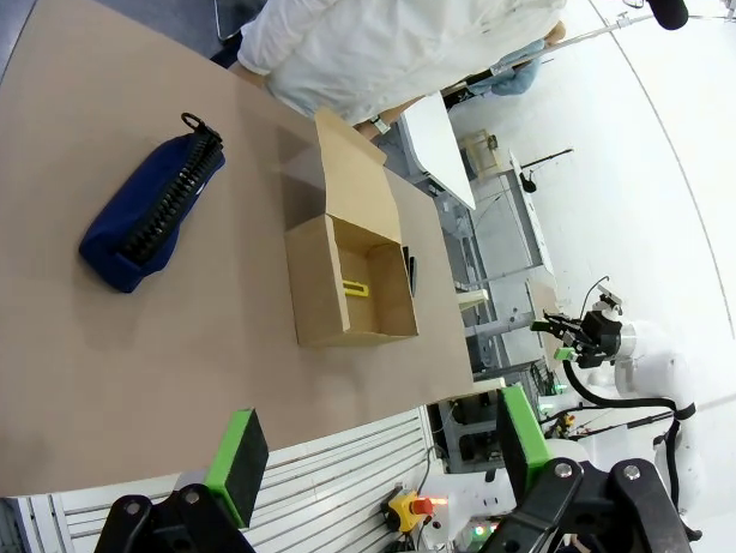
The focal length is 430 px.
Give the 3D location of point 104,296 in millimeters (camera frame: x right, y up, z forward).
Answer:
(-272, -20, 392)

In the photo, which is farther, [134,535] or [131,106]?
[131,106]

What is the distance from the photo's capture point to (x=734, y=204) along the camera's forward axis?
10.198ft

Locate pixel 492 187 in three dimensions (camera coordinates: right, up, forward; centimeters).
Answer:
(130.0, 93.4, 437.0)

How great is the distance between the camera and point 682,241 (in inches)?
134.65

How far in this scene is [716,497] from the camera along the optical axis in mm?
2822

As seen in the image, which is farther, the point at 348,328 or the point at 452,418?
the point at 452,418

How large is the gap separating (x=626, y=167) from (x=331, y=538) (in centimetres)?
439.3

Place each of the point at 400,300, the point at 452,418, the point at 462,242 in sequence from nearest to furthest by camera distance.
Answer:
the point at 400,300, the point at 452,418, the point at 462,242

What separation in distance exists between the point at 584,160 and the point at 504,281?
1.56m

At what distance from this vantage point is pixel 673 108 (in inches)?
137.88

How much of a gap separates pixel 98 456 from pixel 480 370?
9.167 ft

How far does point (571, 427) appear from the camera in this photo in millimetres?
2941

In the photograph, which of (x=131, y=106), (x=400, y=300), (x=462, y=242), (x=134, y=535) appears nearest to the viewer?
(x=134, y=535)

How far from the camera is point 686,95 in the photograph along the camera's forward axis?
3.41 metres

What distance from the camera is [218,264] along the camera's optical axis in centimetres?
54.5

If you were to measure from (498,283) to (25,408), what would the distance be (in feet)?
14.07

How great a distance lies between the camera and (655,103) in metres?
3.63

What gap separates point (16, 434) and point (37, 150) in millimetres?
284

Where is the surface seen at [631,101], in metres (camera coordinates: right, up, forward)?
(2.799, 1.881, 3.774)

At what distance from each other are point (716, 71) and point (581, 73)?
162.7cm

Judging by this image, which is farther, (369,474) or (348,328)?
(369,474)

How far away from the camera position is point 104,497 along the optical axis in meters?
0.43
